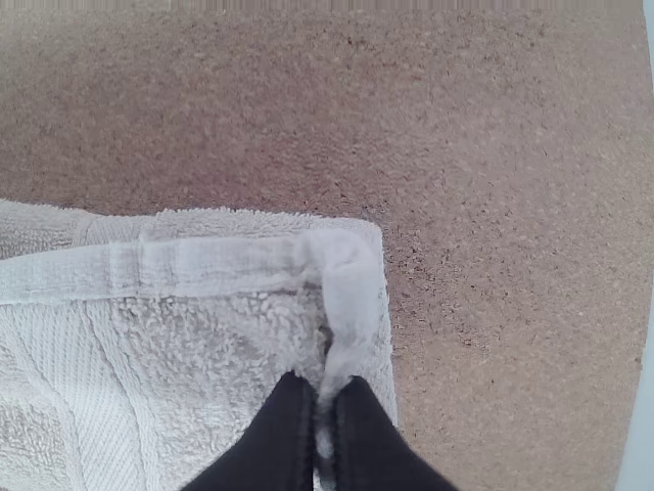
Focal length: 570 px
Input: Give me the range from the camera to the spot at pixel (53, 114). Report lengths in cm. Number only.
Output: 17.7
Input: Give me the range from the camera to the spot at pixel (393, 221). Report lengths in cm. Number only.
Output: 18.4
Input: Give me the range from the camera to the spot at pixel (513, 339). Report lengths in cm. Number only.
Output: 18.6
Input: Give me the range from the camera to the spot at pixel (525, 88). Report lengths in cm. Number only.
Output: 18.8
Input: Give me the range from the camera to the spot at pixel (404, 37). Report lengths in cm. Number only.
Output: 18.5
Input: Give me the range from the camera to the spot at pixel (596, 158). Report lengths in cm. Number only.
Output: 19.0
